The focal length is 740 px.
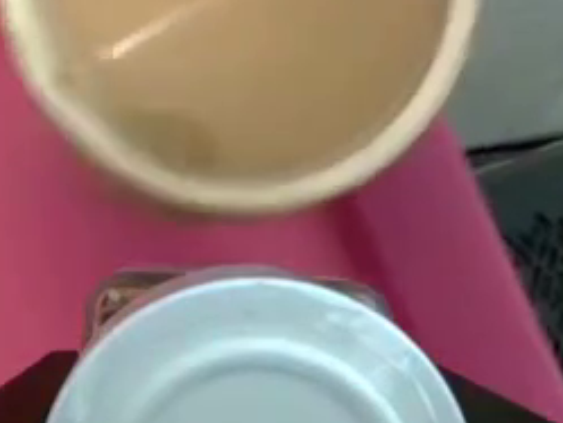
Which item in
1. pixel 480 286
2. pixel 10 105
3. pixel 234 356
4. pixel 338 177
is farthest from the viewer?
pixel 10 105

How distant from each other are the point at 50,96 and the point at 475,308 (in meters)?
0.12

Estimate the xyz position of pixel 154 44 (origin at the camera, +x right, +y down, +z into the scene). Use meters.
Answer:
(-0.015, -0.020, 0.088)

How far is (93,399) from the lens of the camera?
0.07 meters

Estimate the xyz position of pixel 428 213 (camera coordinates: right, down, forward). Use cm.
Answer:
(3.2, 0.1, 17.2)

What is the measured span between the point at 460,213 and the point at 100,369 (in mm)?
106

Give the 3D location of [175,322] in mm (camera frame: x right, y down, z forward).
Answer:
(-11, 11, 72)

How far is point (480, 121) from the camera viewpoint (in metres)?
1.17

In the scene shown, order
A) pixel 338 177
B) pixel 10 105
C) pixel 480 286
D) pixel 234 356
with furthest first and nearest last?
1. pixel 10 105
2. pixel 480 286
3. pixel 338 177
4. pixel 234 356

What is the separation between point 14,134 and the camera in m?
0.19

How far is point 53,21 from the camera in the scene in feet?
0.28

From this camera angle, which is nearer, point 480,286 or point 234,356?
point 234,356

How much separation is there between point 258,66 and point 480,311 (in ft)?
0.32

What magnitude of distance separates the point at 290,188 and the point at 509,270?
0.269 feet

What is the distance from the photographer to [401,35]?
9.5 cm

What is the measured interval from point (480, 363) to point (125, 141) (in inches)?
4.82

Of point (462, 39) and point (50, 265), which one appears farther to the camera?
point (50, 265)

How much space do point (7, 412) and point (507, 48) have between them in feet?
3.90

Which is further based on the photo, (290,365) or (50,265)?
(50,265)

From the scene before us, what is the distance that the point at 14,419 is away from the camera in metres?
0.07

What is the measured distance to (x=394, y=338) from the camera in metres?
0.08

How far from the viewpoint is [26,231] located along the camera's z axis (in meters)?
0.19

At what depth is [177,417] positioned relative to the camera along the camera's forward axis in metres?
0.07
